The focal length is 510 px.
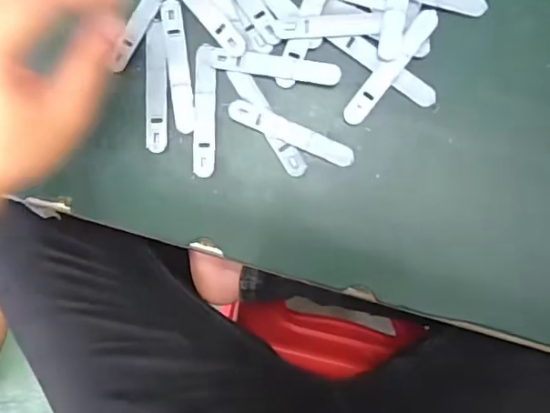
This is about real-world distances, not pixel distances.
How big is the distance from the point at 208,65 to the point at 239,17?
0.040 m

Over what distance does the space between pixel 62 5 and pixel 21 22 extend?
2.4 centimetres

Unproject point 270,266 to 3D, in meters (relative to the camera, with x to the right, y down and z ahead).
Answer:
(-0.003, 0.045, 0.380)

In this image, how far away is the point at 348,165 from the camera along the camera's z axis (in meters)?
0.372

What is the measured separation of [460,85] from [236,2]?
172 millimetres

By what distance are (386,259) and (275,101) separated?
0.464ft

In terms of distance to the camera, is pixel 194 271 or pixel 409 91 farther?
pixel 194 271

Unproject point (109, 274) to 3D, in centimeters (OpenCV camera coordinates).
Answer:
(-16.6, 6.8, 51.4)

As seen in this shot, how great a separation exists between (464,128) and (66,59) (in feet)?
0.883

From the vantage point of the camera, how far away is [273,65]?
1.211 ft

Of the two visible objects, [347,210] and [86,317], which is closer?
[347,210]

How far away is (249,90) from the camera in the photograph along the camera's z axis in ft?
1.213

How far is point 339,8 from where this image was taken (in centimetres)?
36.4

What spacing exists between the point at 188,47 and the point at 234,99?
0.051 meters

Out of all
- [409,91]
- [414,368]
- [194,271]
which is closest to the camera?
[409,91]

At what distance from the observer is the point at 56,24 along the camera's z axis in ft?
0.900

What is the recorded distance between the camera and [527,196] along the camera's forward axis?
369mm

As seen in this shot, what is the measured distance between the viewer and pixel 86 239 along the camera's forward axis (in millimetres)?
512

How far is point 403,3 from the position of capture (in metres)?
0.357

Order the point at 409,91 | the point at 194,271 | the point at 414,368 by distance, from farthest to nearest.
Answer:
the point at 194,271
the point at 414,368
the point at 409,91

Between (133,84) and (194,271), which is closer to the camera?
(133,84)

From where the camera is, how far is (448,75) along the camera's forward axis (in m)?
0.367

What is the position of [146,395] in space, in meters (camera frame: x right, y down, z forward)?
(-0.121, 0.178, 0.482)
